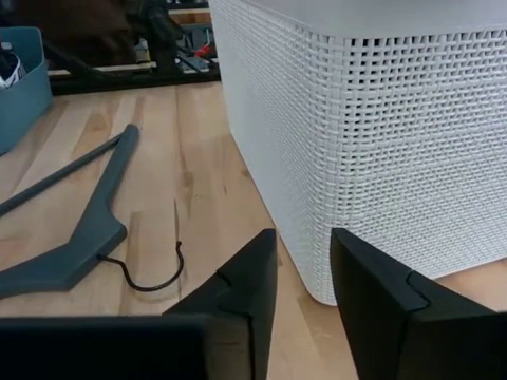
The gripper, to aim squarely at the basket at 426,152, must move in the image up.
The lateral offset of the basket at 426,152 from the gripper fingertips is 6.9 centimetres right.
